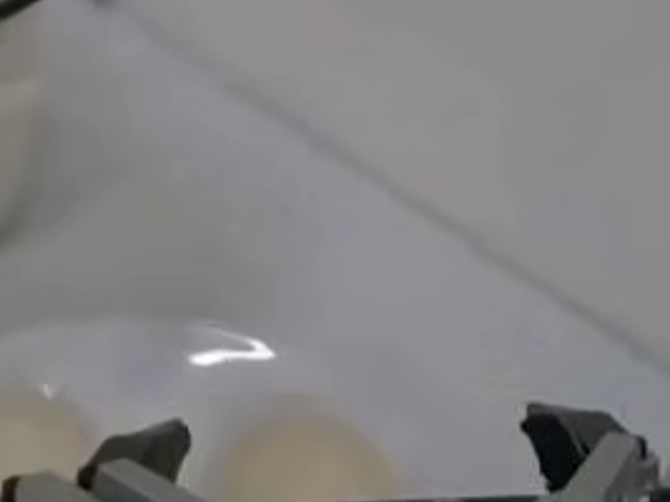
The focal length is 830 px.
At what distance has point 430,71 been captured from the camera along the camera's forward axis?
0.58m

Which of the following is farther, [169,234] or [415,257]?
[415,257]

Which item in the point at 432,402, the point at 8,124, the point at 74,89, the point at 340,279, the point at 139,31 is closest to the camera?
the point at 8,124

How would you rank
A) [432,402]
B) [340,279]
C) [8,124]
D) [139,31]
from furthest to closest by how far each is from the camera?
[139,31]
[340,279]
[432,402]
[8,124]

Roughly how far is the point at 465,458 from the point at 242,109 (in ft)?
1.14

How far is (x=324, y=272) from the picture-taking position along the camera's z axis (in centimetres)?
54.2

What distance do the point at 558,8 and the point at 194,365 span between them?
0.31m

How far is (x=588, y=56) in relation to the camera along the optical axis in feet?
1.71

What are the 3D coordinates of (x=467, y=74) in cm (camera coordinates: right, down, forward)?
(9.1, -12.2, 56.9)

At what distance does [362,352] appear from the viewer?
19.44 inches

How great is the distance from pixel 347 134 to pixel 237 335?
0.779ft

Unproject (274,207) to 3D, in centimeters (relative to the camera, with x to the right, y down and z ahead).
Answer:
(-4.3, -3.1, 58.3)

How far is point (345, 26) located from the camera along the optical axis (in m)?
0.61

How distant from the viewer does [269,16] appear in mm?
642

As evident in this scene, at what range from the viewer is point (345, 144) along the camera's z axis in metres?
0.65

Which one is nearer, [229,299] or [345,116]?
[229,299]

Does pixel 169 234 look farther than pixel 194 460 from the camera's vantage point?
Yes

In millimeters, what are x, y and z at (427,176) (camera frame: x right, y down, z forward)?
(69, -55, 620)

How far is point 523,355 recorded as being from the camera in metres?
0.54

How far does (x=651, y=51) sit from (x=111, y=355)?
14.10 inches

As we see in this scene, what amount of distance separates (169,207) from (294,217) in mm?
89

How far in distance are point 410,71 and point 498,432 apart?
0.862 feet

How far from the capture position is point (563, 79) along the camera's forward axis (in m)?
0.53
